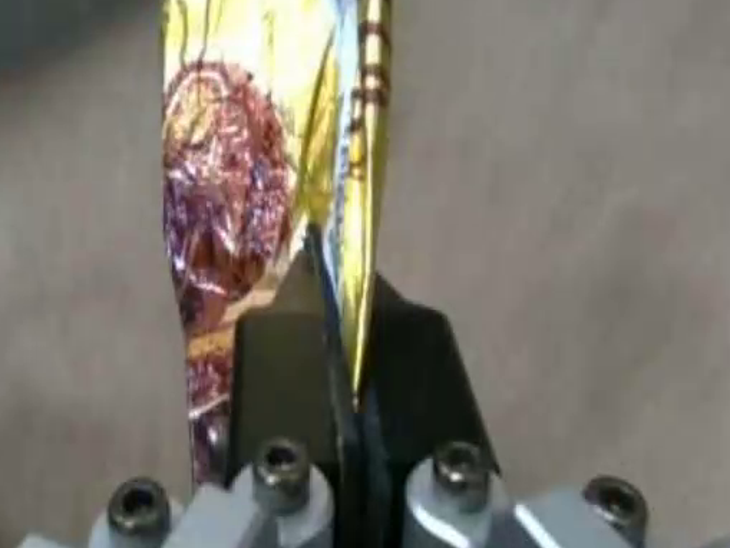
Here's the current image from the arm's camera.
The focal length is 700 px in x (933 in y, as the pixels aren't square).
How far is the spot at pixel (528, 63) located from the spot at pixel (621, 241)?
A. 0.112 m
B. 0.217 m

A

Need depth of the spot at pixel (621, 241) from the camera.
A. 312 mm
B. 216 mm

A

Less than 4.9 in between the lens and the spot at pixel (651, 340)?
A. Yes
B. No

B

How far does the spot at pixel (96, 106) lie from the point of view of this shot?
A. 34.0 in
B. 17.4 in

B

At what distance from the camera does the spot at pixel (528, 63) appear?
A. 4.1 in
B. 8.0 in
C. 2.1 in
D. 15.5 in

D

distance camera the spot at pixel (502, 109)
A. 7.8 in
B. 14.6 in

B

